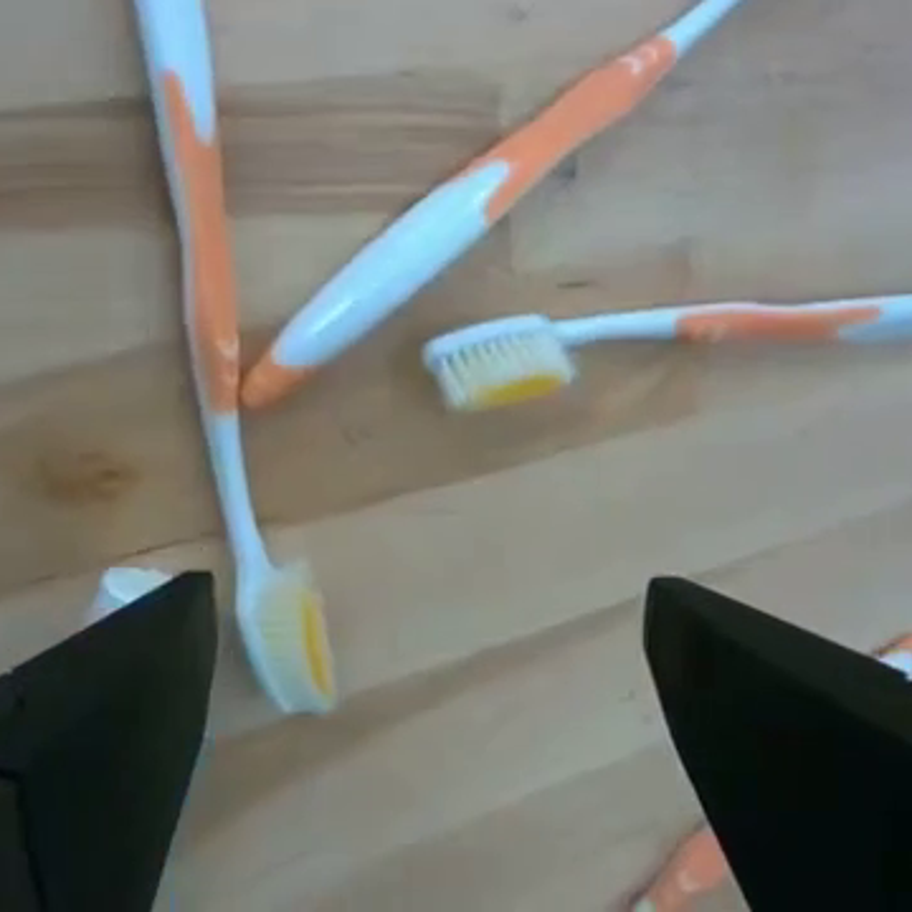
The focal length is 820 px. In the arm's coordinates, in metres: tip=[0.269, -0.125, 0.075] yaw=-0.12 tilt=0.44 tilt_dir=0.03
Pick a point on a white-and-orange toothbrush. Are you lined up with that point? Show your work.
White-and-orange toothbrush: pixel (277, 596)
Spot straight below the gripper: (268, 470)
Gap right in the image ≈ -0.002 m
Gap up in the image ≈ -0.024 m
Image right, in the arm's axes = (cos(yaw), sin(yaw)) = (cos(-0.12), sin(-0.12)) = (0.993, -0.120)
Image up, in the arm's axes = (-sin(yaw), cos(yaw)) = (0.120, 0.993)
Move = gap right × image right + gap up × image up = -0.002 × (0.993, -0.120) + (-0.024) × (0.120, 0.993) = (-0.005, -0.024) m
Goal = tip + move = (0.269, -0.125) + (-0.005, -0.024) = (0.264, -0.149) m
Distance to move = √((-0.005)² + (-0.024)²) = 0.025 m
Lined up (within 0.02 m)? 0.025 ≥ 0.02, so no
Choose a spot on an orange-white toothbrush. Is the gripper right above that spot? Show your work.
Orange-white toothbrush: pixel (444, 224)
Spot straight below the gripper: (268, 470)
Gap right in the image ≈ 0.037 m
Gap up in the image ≈ 0.049 m
Image right, in the arm's axes = (cos(yaw), sin(yaw)) = (cos(-0.12), sin(-0.12)) = (0.993, -0.120)
Image up, in the arm's axes = (-sin(yaw), cos(yaw)) = (0.120, 0.993)
Move = gap right × image right + gap up × image up = 0.037 × (0.993, -0.120) + 0.049 × (0.120, 0.993) = (0.043, 0.044) m
Goal = tip + move = (0.269, -0.125) + (0.043, 0.044) = (0.312, -0.081) m
Distance to move = √(0.043² + 0.044²) = 0.062 m
Lined up (within 0.02 m)? 0.062 ≥ 0.02, so no
